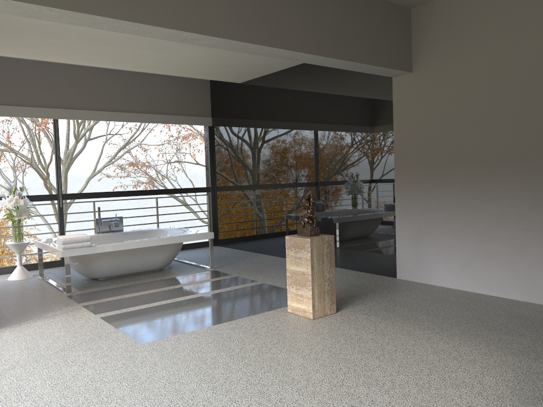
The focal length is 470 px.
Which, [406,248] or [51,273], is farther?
[51,273]

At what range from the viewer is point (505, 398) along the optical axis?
2524mm

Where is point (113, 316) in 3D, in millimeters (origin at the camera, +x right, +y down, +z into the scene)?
(-1456, 1080, 4326)

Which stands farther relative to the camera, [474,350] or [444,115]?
[444,115]

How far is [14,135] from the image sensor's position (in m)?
8.11

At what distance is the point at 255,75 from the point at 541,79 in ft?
13.5

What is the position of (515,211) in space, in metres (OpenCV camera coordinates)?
(2.26, 0.11, 4.36)

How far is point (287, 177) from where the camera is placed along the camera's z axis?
692 centimetres

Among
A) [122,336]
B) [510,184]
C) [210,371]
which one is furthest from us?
[510,184]

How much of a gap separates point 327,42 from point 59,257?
17766 millimetres

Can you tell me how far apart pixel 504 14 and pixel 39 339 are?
4.93 meters

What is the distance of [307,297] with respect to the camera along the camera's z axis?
4.03 meters

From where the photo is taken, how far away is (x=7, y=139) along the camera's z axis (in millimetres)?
15257

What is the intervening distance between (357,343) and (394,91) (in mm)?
3081

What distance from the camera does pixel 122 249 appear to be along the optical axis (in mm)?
5596

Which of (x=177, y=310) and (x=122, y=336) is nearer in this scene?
(x=122, y=336)

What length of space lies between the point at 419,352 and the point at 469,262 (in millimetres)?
1871

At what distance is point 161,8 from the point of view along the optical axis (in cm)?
333

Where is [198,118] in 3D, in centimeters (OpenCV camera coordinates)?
(-130, -141, 831)

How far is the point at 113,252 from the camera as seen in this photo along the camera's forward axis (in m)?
5.75

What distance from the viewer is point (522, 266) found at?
171 inches

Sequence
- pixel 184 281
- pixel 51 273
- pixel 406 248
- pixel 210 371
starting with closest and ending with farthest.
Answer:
pixel 210 371
pixel 406 248
pixel 184 281
pixel 51 273

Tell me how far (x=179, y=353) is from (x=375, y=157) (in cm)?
335
